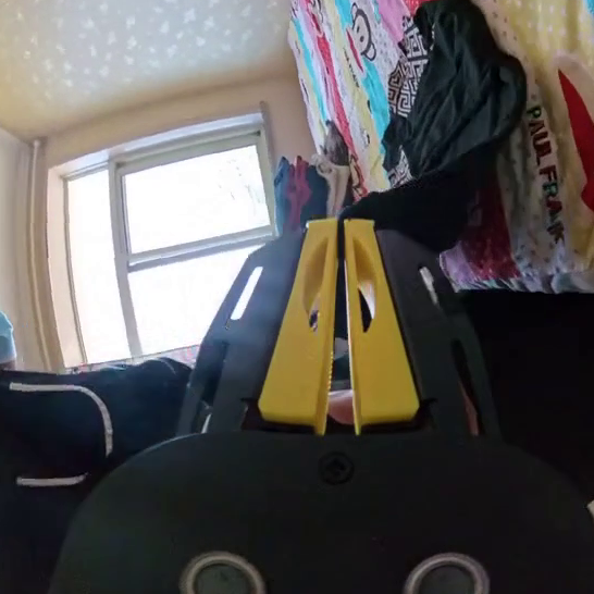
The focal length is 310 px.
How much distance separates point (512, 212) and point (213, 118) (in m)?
2.061

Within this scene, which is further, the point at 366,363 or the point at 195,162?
the point at 195,162

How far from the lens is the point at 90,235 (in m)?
2.129

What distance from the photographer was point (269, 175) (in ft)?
6.436

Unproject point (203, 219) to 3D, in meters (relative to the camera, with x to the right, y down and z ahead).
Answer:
(-0.678, -0.533, 2.103)

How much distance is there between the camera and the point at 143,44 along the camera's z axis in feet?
3.987

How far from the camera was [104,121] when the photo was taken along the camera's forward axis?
5.910ft

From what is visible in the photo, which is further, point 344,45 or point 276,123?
point 276,123

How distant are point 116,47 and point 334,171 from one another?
149.9 cm

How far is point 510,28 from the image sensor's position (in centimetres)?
18.7

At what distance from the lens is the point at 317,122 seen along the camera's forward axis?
4.341 ft

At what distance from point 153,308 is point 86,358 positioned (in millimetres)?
791

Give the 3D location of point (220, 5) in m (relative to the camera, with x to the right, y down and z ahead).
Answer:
(-0.459, -1.438, 1.075)

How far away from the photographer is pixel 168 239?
211.4 centimetres

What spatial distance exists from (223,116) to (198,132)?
0.239 metres

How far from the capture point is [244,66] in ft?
5.344

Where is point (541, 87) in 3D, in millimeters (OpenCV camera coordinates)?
(245, -200, 192)

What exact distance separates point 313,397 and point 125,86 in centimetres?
231.7

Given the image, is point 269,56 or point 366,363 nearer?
point 366,363

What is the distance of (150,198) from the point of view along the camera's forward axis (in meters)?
2.089

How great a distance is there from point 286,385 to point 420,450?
33mm

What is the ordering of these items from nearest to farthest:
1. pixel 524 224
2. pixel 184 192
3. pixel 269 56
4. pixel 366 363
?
pixel 366 363, pixel 524 224, pixel 269 56, pixel 184 192

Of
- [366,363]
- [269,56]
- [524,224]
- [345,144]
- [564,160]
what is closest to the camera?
[366,363]
